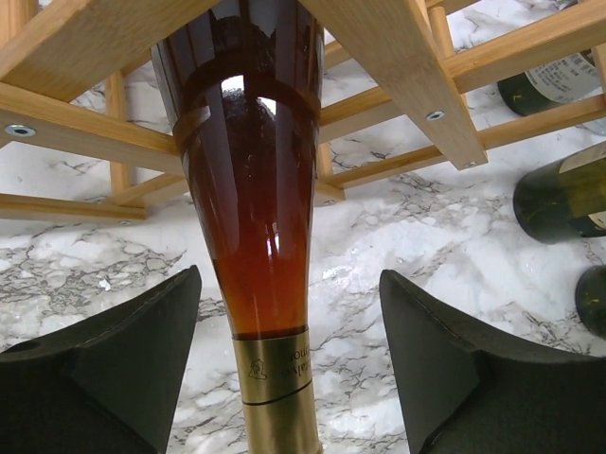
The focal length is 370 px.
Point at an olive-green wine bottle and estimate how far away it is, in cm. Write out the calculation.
Position in the image: (590, 293)
Opposite edges: (590, 269), (590, 331)
Span in pixels = 331 − 269 = 62 px
Real span ≈ 5.8 cm
Depth = focal length × real span / span in pixels = 370 × 5.8 / 62 = 34.6 cm
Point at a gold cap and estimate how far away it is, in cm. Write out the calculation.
Position in the image: (275, 366)
Opposite edges: (242, 400), (313, 392)
Span in pixels = √((313 − 242)² + (400 − 392)²) = 71 px
Real span ≈ 2.6 cm
Depth = focal length × real span / span in pixels = 370 × 2.6 / 71 = 13.5 cm
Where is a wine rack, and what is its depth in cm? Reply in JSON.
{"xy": [60, 51], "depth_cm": 9.6}
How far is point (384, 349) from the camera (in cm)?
29.6
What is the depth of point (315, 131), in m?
0.15
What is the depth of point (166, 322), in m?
0.11
